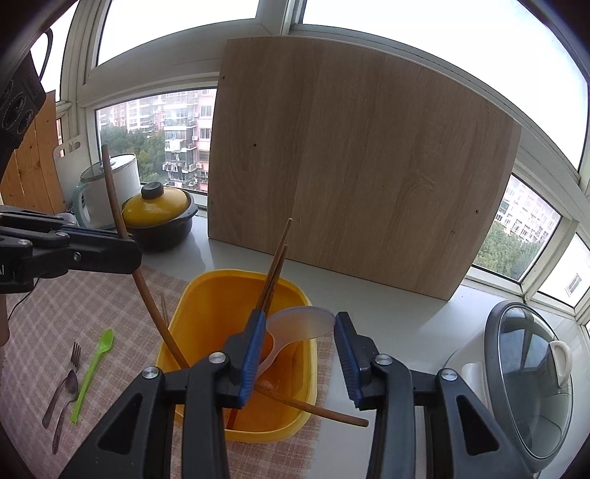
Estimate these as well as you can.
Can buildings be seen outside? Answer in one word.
Yes

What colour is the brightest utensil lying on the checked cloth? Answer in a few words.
Bright green

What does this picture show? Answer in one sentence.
A gripper reaches over a yellow tub holding kitchen utensils on a white counter, with cookware, cutlery and a large wooden board nearby in front of windows.

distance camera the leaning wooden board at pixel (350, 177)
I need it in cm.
34.4

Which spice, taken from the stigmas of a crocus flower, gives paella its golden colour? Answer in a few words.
Saffron

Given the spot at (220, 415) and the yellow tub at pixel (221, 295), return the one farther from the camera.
yellow tub at pixel (221, 295)

